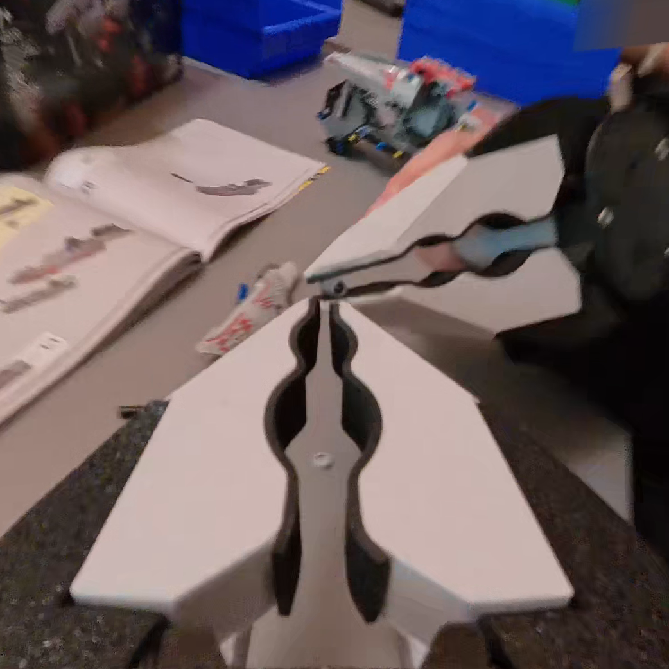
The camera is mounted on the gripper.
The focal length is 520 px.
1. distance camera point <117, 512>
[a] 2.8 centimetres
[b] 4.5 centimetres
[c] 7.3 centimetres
c
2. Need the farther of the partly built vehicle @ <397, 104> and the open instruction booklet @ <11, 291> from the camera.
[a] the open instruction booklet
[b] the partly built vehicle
b
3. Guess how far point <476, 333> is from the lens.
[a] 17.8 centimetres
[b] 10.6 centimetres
a
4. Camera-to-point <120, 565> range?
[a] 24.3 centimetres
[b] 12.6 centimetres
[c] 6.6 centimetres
c
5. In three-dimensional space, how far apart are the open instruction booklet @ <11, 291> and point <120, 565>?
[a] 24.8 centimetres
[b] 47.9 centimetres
a
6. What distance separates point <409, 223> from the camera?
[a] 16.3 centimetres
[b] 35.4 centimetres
a
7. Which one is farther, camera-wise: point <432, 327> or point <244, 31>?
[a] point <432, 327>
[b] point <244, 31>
b
